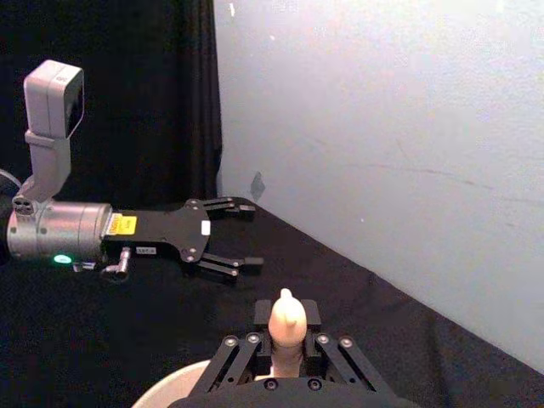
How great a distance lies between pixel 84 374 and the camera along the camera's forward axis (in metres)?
0.319

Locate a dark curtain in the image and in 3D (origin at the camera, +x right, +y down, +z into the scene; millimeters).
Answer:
(127,94), at (-357, -275, 837)

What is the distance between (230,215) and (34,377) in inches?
9.50

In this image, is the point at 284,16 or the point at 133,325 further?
the point at 284,16

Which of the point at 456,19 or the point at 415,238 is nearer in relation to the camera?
the point at 456,19

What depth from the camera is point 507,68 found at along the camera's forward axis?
0.338m

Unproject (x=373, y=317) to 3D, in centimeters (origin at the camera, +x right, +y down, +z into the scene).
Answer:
(13.0, 14.2, 41.7)

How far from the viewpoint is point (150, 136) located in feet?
2.934

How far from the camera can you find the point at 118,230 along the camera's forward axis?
0.312 m

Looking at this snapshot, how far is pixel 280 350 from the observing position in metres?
0.139

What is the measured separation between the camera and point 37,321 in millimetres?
384

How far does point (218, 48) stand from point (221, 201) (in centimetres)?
65.0

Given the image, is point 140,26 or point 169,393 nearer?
point 169,393

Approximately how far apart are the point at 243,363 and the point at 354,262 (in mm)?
474

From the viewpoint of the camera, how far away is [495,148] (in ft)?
1.170

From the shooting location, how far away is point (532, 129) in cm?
32.7

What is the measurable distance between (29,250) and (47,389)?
0.424ft

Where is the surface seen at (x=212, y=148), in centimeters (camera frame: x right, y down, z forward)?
(-16.2, -15.9, 95.2)
